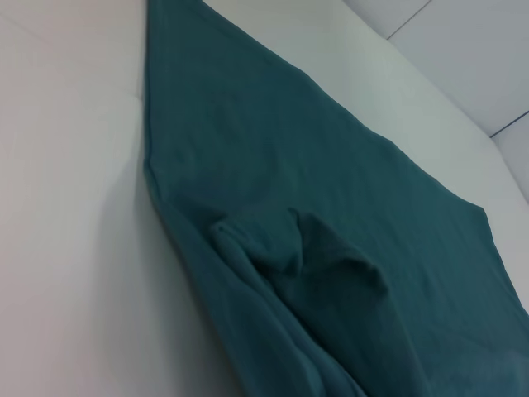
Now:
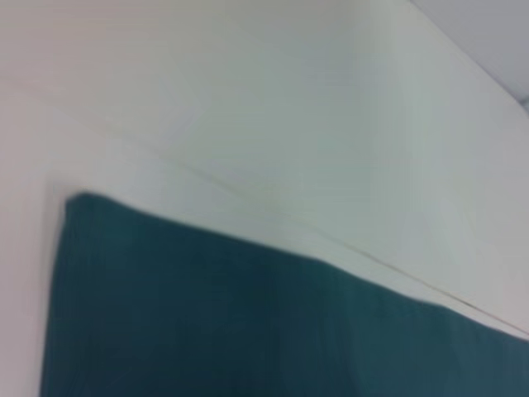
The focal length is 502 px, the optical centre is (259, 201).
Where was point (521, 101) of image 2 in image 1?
[491, 136]
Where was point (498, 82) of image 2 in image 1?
[470, 118]
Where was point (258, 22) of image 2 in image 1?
[266, 40]
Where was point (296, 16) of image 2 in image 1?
[297, 39]
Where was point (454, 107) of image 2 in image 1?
[436, 133]
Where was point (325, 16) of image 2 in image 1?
[320, 43]
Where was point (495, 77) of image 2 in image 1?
[467, 113]
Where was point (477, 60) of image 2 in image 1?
[450, 97]
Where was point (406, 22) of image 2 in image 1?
[387, 58]
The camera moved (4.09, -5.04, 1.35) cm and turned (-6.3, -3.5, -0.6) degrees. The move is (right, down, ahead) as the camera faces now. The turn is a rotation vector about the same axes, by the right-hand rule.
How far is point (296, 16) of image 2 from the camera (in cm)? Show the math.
Same point in image 1: (297, 39)
Lens distortion: small
With the camera's turn undone = (297, 39) rotated by (6.3, 3.5, 0.6) degrees = (332, -25)
Shift in y = -25 − 16 = -41 px
Pixels from centre = -25 − 201 = -226 px
Depth = (focal length × move down − pixels from centre × move ahead) ÷ shift = (502 × (-5.04) − (-226) × 1.35) ÷ (-41) = (-2530.08 − (-305.1)) ÷ (-41) = -2224.98 ÷ (-41) = 54.3 cm
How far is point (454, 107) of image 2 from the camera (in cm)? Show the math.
Same point in image 1: (436, 133)
Lens distortion: small
With the camera's turn undone = (436, 133) rotated by (6.3, 3.5, 0.6) degrees = (477, 75)
Shift in y = 75 − 107 = -32 px
Pixels from centre = 75 − 201 = -126 px
Depth = (focal length × move down − pixels from centre × move ahead) ÷ shift = (502 × (-5.04) − (-126) × 1.35) ÷ (-32) = (-2530.08 − (-170.1)) ÷ (-32) = -2359.98 ÷ (-32) = 73.7 cm
